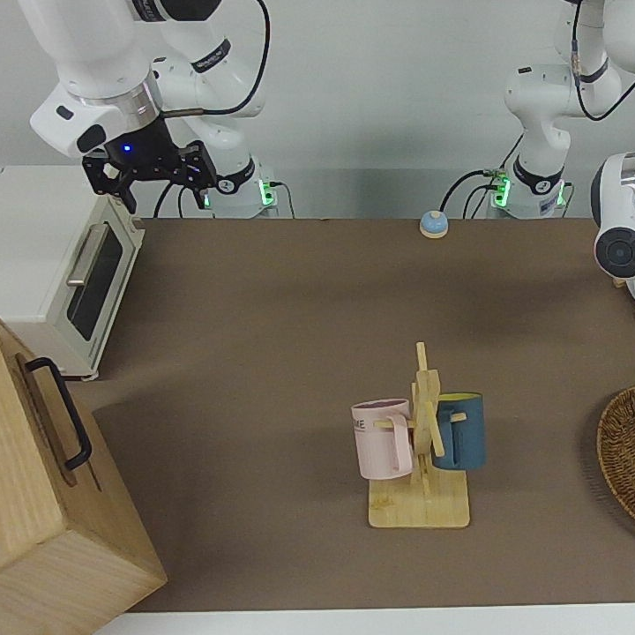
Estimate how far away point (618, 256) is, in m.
0.732
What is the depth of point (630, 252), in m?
0.720
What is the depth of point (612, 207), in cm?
74.0
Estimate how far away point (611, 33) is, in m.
0.773
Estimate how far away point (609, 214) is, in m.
0.741
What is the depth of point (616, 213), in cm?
73.5
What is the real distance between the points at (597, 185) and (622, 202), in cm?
5.2
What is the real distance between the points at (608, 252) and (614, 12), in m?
0.346
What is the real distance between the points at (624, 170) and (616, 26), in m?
0.211
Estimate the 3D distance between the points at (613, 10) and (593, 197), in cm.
26.7
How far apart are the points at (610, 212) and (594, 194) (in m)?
0.051
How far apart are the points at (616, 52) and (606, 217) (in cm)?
24.7
